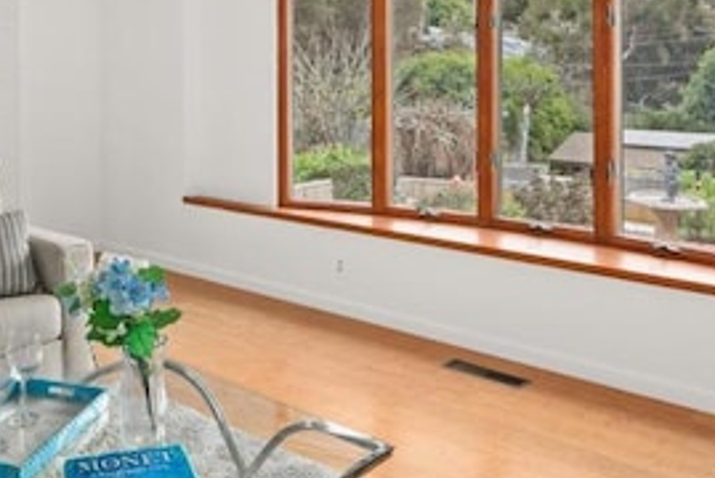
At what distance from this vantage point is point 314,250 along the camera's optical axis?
5360 millimetres

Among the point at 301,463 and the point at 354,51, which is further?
the point at 354,51

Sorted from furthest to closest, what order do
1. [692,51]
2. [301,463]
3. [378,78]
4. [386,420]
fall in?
[378,78] → [692,51] → [386,420] → [301,463]

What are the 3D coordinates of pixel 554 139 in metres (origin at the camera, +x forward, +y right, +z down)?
(4.86, 0.97, -0.50)

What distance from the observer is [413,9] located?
5230 mm

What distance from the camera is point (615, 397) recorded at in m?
4.13

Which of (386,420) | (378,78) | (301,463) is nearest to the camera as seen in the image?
(301,463)

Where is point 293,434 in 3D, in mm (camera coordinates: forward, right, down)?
(2213, -158, 465)

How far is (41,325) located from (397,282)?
7.22 feet

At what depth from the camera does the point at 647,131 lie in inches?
181

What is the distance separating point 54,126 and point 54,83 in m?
0.29

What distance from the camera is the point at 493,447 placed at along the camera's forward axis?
137 inches

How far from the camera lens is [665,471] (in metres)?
3.36

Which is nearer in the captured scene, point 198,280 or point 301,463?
point 301,463

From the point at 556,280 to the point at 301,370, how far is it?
1.24 meters

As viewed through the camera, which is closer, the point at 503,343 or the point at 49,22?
the point at 503,343

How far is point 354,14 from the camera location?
5.40m

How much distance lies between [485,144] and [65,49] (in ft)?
9.75

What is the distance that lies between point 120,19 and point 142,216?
4.49 feet

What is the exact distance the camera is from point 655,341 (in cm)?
414

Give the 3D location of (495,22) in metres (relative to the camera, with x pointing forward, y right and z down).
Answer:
(4.96, 0.69, -1.13)

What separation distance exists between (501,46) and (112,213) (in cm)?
301

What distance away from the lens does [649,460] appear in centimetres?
345
